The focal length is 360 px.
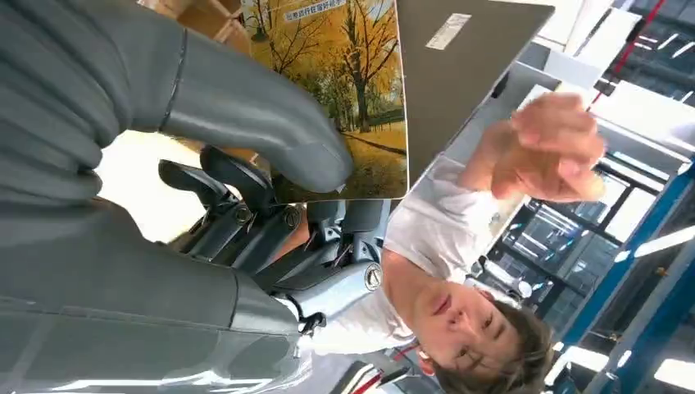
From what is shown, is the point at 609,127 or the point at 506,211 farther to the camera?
the point at 609,127

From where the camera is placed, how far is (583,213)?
16.240 ft

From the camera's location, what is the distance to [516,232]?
16.877ft

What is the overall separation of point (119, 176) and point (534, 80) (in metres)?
3.081

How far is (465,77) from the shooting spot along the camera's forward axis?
1.357ft

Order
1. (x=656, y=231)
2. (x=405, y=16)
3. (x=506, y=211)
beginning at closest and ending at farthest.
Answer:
1. (x=405, y=16)
2. (x=506, y=211)
3. (x=656, y=231)

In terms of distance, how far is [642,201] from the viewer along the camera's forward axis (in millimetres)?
4779

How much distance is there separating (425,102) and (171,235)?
38.3cm

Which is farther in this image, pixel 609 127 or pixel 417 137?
pixel 609 127

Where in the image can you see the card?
[344, 91]

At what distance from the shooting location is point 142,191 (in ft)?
1.373

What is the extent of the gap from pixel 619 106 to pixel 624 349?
343.5 cm

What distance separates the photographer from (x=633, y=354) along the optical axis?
3.104m

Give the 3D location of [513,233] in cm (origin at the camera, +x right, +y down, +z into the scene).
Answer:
(241.5, 49.1, 515.7)

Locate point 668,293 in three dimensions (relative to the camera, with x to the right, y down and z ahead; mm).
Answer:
(2928, 854, 3211)

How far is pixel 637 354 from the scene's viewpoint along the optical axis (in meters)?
3.099

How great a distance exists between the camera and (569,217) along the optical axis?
5007 mm

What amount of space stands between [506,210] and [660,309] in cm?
187.2
